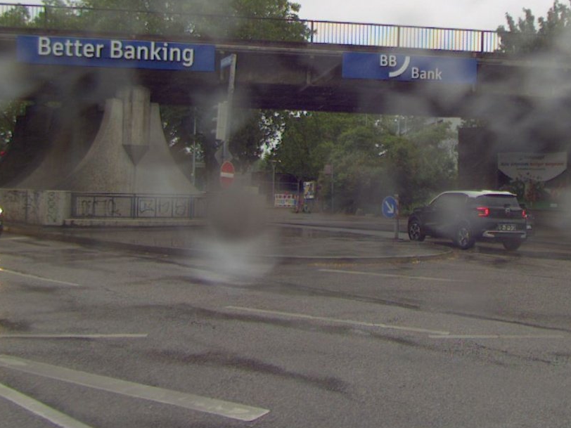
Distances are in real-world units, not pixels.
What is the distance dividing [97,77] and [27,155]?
740cm

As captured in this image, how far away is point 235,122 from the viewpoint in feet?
166

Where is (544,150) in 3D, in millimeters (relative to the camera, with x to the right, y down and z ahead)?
(11711, -2755, 30555)

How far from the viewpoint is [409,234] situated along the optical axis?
19.3 metres

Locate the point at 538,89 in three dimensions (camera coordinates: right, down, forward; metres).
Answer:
(9.93, -4.70, 26.45)

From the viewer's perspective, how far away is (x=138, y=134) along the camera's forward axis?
82.3ft

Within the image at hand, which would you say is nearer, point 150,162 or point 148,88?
point 150,162

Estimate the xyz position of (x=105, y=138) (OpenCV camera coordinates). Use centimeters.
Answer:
(-627, -258, 2457)

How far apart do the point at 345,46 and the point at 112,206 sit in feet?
32.5

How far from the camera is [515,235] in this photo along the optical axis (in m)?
19.0

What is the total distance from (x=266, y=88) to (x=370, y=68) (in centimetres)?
596

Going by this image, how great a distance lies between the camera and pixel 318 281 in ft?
35.9

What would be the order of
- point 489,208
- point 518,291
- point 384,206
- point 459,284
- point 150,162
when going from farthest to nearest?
point 150,162
point 384,206
point 489,208
point 459,284
point 518,291

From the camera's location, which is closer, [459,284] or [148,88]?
[459,284]

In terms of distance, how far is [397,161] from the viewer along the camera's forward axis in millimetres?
40784

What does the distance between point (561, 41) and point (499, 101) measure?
16.6m

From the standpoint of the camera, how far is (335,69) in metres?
25.9

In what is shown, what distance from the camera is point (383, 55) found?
2470cm

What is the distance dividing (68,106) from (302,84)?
944 centimetres

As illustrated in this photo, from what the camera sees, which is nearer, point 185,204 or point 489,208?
point 489,208

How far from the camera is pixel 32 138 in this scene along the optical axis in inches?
1268

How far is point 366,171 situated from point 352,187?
6.64 ft

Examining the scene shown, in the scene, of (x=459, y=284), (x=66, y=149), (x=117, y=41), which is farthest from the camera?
(x=66, y=149)
